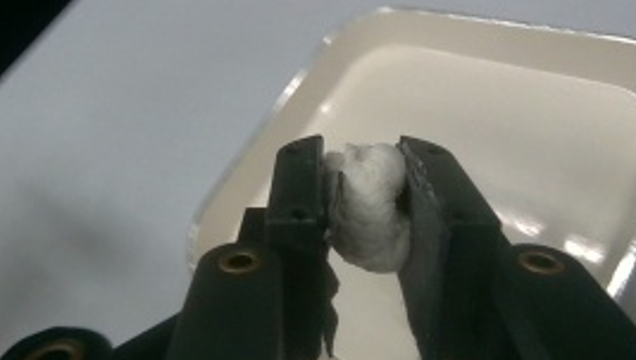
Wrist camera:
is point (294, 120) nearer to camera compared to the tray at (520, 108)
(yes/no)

No

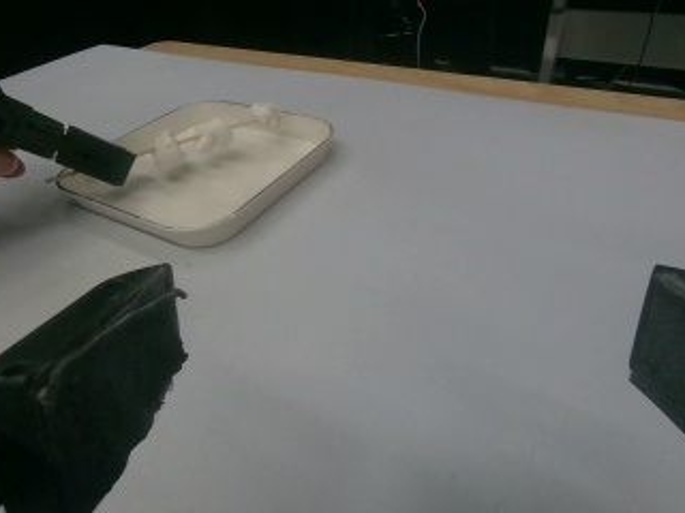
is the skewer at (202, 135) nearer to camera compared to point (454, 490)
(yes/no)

No

